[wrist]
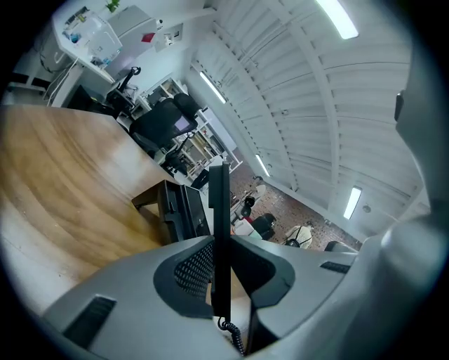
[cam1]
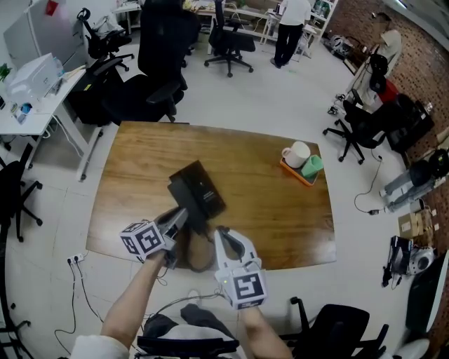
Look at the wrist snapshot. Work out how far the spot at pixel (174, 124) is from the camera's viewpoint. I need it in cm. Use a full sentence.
The distance from the camera to the spot at pixel (174, 124) is 84 cm.
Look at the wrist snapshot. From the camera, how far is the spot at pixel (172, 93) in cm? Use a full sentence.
In camera coordinates, the spot at pixel (172, 93) has a depth of 288 cm.
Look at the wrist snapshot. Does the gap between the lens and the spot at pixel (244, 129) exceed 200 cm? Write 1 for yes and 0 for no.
1
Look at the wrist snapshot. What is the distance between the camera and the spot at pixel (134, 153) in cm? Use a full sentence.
The camera is separated from the spot at pixel (134, 153) by 28 cm.
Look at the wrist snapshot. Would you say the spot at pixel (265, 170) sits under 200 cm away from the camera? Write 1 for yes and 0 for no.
0
